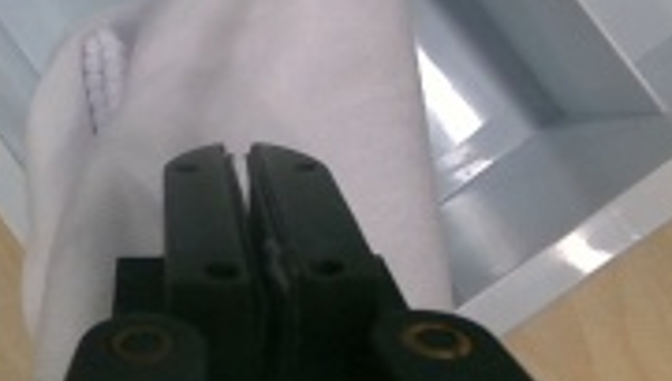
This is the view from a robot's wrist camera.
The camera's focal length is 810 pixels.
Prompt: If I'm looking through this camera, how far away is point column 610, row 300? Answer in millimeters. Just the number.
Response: 256

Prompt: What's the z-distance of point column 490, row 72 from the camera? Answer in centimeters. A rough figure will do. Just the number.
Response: 24

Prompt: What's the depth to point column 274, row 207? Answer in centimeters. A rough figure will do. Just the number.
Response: 9

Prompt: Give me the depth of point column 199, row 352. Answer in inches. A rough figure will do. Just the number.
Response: 3

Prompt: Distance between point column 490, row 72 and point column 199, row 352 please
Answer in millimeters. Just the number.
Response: 188

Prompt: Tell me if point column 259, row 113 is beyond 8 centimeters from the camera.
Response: yes

